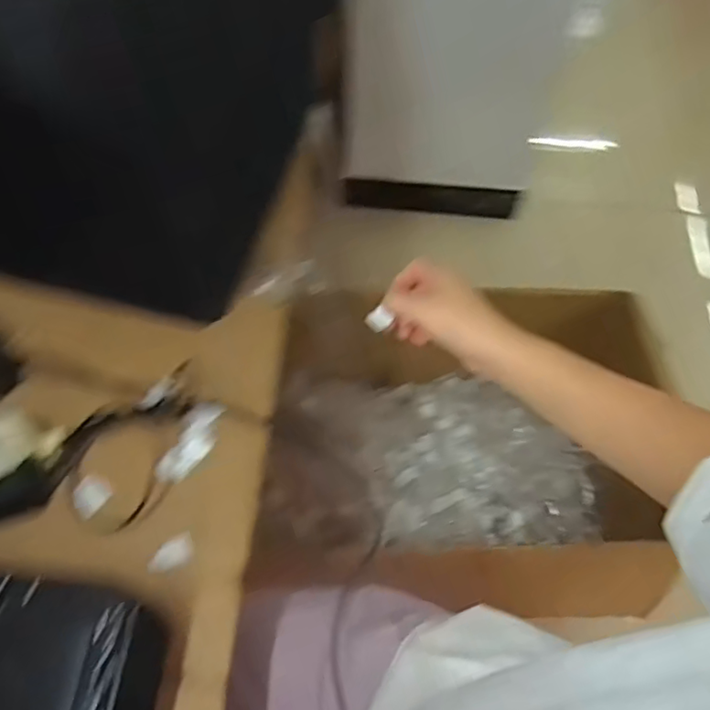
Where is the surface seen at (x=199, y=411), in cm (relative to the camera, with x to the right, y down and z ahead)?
(-13.5, 4.9, 51.0)

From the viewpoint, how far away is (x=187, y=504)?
1.542ft

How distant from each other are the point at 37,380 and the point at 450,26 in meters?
1.273

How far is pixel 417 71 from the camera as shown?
1.454 metres

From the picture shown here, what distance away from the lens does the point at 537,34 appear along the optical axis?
1457 millimetres

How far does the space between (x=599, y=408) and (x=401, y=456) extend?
59.6 centimetres

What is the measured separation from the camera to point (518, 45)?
1.456m

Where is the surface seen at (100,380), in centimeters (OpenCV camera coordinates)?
(-23.2, 2.3, 53.8)

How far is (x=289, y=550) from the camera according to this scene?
977 mm

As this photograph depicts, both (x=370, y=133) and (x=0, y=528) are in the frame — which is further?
(x=370, y=133)

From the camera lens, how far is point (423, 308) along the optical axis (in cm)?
48.6

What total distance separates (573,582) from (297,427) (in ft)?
1.688

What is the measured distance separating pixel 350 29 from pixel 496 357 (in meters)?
1.143

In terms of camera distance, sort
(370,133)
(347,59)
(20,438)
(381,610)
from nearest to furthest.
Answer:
(20,438) → (381,610) → (347,59) → (370,133)

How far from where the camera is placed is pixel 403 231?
1850 mm

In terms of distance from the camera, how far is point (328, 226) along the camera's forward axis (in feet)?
5.730

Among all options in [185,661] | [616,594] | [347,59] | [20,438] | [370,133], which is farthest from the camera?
[370,133]

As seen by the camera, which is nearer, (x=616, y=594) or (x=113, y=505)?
(x=113, y=505)

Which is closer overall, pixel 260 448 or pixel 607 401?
pixel 607 401

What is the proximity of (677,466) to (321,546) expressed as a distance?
71.9 cm

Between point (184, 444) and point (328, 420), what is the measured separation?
22.30 inches

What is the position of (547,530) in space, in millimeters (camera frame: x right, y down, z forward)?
(333, 304, 1025)

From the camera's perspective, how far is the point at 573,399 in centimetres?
45.0
